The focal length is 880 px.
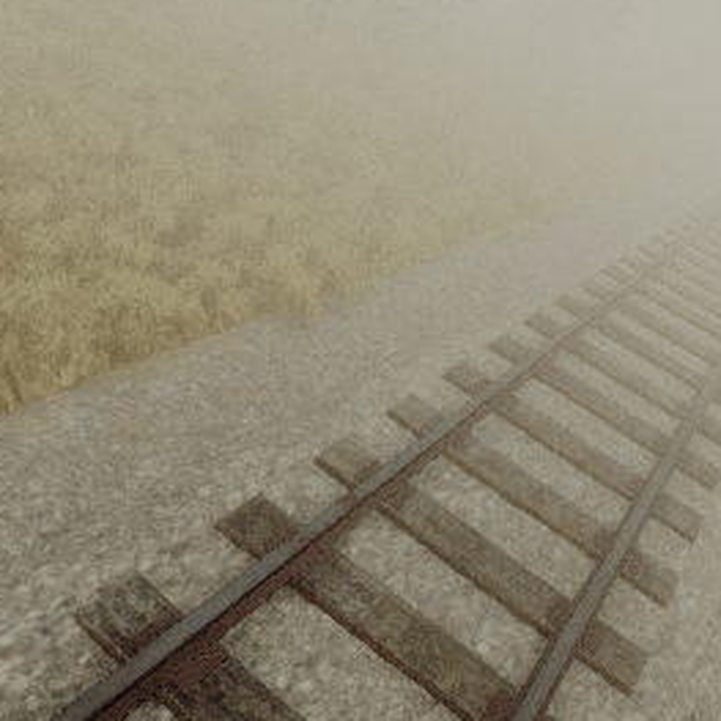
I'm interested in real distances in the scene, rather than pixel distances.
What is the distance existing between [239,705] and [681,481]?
4.82 meters

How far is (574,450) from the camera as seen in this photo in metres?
7.54

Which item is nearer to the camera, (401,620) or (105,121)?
(401,620)

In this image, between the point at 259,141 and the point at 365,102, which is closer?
the point at 259,141

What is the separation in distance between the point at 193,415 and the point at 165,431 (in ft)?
0.94

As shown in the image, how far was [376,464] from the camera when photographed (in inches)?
253

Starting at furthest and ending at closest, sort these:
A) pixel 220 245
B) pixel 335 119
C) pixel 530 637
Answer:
pixel 335 119 → pixel 220 245 → pixel 530 637

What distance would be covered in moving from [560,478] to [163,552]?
11.0 feet

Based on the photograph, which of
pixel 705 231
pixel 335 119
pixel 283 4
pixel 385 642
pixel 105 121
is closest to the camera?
pixel 385 642

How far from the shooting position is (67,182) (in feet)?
31.8

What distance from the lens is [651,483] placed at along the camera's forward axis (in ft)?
23.5

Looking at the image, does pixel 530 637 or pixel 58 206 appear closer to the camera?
pixel 530 637

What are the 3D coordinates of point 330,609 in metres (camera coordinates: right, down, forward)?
(-0.12, 1.34, 5.25)

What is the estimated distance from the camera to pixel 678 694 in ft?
18.7

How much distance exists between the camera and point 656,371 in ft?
31.9

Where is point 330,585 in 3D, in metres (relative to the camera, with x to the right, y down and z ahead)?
(-0.13, 1.24, 5.37)

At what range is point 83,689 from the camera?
14.6 ft

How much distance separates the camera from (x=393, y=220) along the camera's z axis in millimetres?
11208

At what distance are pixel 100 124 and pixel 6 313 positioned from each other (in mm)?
3710

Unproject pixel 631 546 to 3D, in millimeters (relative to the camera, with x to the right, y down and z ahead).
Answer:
(2064, 1366, 6646)

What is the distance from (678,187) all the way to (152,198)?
13981 mm

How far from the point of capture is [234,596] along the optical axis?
191 inches
